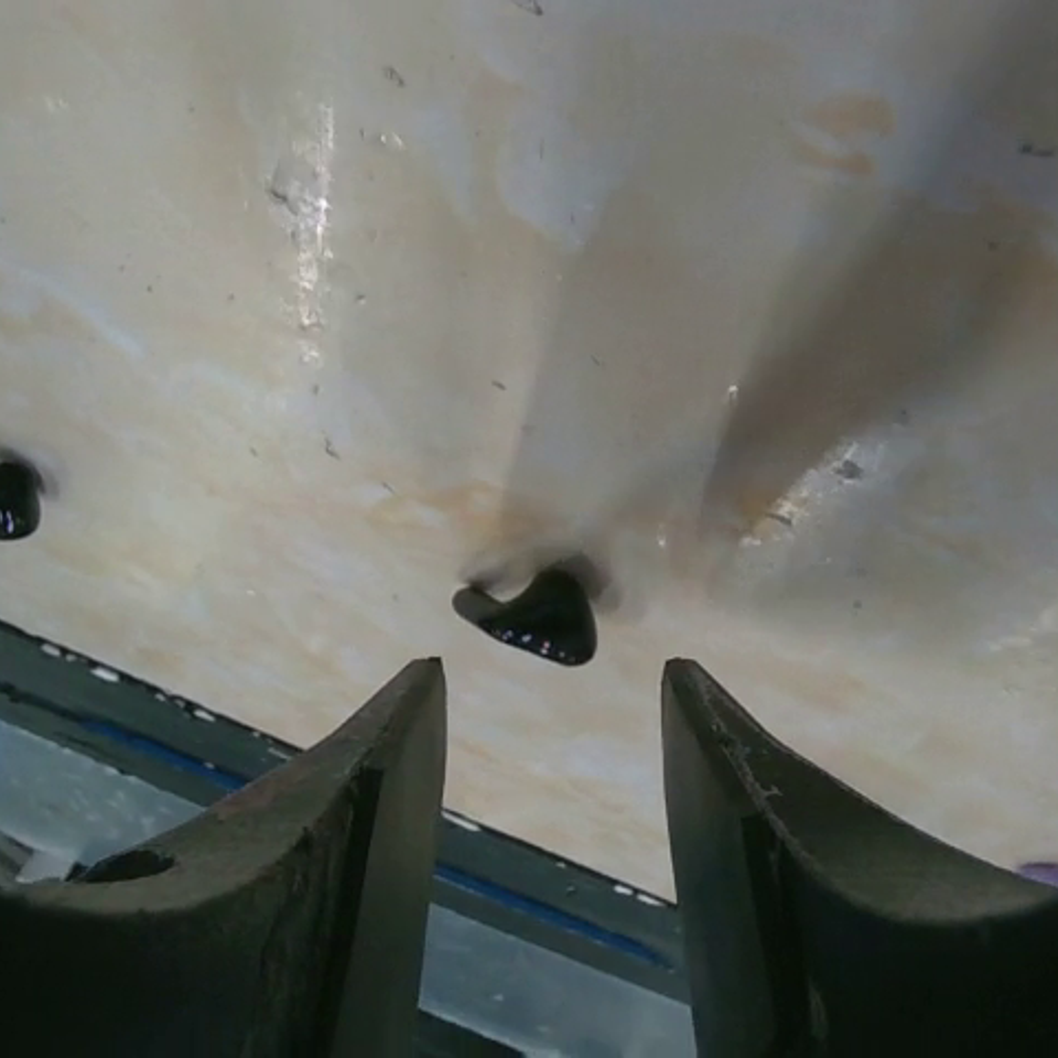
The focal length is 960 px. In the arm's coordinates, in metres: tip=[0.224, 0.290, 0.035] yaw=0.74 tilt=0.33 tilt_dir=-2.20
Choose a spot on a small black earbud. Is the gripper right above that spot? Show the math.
Small black earbud: pixel (536, 622)
Where the gripper would land: (594, 567)
Offset right in the image ≈ -0.006 m
Offset up in the image ≈ -0.005 m
Image right, in the arm's axes = (cos(yaw), sin(yaw)) = (cos(0.74), sin(0.74)) = (0.738, 0.674)
Image up, in the arm's axes = (-sin(yaw), cos(yaw)) = (-0.674, 0.738)
Move = offset right * image right + offset up * image up = -0.006 * (0.738, 0.674) + (-0.005) * (-0.674, 0.738) = (-0.001, -0.008) m
Target = tip + move = (0.224, 0.290) + (-0.001, -0.008) = (0.223, 0.282) m
Distance to move = sqrt((-0.001)^2 + (-0.008)^2) = 0.008 m
Lined up (within 0.02 m)? 0.008 < 0.02, so yes
